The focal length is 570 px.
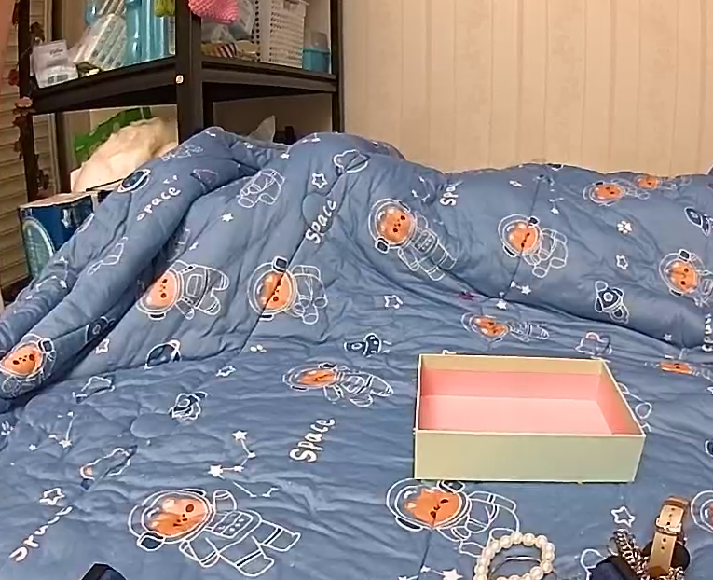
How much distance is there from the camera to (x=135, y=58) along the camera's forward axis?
1.045m

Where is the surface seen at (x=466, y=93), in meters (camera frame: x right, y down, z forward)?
(0.312, -0.580, 1.581)

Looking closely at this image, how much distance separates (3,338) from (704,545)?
0.740m

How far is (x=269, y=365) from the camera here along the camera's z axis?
66.1 cm

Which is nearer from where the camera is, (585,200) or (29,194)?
(585,200)

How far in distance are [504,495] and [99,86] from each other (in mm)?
1070

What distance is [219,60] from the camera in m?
1.063

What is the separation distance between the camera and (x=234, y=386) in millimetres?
611

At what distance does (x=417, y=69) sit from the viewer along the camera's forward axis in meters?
1.612

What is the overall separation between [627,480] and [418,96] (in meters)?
1.407

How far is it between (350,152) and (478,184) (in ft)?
0.690

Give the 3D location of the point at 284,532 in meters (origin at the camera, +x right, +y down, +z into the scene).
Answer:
(-0.052, 0.172, 0.381)

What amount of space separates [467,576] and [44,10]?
2297 millimetres

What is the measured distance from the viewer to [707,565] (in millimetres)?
330

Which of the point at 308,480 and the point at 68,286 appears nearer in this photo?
the point at 308,480

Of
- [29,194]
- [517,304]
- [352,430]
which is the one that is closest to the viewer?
[352,430]

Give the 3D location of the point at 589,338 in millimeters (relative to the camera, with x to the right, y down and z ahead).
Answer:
(321, 59, 745)

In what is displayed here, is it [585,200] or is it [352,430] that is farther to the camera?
[585,200]

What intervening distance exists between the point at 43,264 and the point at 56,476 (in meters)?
0.524

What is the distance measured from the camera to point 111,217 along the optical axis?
2.513 ft

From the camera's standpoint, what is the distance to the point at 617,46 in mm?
1387

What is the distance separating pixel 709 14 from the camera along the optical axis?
49.46 inches

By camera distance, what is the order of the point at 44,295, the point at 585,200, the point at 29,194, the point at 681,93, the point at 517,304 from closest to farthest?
the point at 44,295, the point at 517,304, the point at 585,200, the point at 29,194, the point at 681,93
